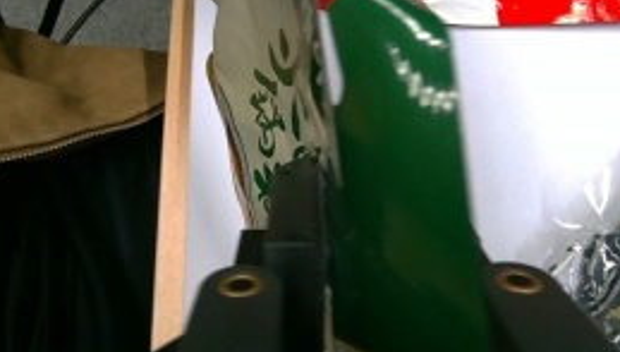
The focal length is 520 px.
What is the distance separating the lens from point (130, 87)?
1.103 feet

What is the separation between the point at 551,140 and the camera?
251 millimetres

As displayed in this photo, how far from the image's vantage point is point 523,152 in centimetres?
24.9

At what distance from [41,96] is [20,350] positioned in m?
0.139

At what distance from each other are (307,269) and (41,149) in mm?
246

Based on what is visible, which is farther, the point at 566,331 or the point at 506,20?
the point at 506,20

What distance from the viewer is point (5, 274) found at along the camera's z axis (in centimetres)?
26.9

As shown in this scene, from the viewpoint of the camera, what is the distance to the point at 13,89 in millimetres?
291

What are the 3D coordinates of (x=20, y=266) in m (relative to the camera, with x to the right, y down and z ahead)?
(-0.155, 0.049, 0.277)

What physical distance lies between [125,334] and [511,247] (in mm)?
203

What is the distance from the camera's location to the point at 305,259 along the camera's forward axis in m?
0.078

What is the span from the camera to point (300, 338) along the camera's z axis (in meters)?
0.078

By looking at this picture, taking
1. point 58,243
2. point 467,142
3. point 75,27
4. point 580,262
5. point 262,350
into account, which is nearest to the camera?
point 262,350

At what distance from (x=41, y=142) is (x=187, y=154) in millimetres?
89

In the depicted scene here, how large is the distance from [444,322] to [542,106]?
0.226 metres

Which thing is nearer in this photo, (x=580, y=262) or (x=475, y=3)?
(x=580, y=262)

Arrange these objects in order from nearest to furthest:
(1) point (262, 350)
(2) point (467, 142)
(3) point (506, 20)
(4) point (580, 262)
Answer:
(1) point (262, 350) < (4) point (580, 262) < (2) point (467, 142) < (3) point (506, 20)

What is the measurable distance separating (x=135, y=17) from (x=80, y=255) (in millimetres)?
875

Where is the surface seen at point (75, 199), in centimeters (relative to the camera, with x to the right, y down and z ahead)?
(-13.8, 1.4, 30.5)

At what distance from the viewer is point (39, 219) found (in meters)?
0.293

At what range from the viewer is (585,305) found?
212 millimetres

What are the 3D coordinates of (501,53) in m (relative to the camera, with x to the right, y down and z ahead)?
(0.099, -0.063, 0.267)

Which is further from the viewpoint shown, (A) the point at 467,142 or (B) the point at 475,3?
(B) the point at 475,3
